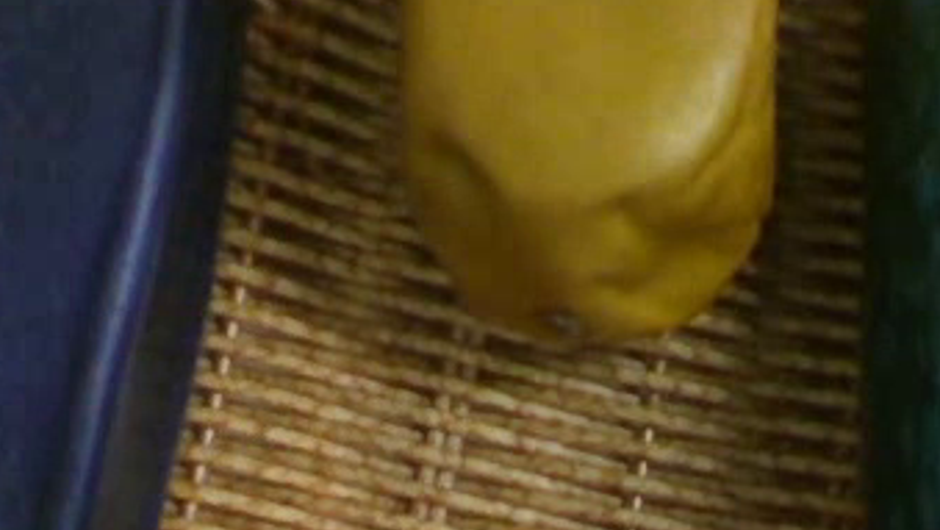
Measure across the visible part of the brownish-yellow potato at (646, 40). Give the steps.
Actual size ~ 4.5 cm
Endpoints: (404, 37), (778, 43)
Size in the image = sqrt((778 - 404)**2 + (43 - 37)**2) = 374 px
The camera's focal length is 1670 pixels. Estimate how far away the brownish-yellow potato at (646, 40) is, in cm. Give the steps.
Distance = focal length * actual size / size in the image = 1670 * 4.5 / 374 = 20.1 cm
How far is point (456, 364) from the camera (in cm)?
24.4
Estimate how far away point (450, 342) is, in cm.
24.4
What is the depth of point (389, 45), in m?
0.252
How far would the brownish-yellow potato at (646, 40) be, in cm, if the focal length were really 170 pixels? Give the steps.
Distance = focal length * actual size / size in the image = 170 * 4.5 / 374 = 2.0 cm
